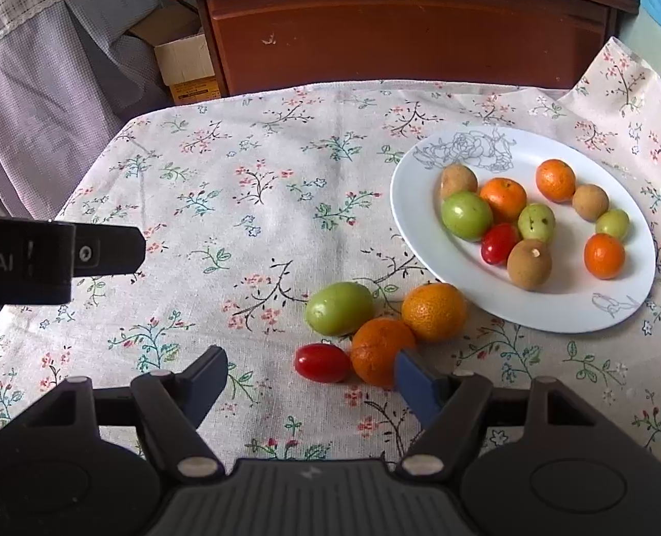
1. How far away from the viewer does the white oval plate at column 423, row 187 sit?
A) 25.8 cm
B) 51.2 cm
A
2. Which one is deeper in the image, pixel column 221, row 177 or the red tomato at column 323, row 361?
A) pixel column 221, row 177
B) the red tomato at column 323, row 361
A
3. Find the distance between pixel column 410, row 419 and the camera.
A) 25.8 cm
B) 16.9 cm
B
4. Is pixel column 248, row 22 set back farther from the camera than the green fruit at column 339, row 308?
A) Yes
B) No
A
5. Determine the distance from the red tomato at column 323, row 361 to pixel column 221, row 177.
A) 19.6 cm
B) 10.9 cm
A
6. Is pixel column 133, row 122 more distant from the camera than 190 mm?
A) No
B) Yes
B
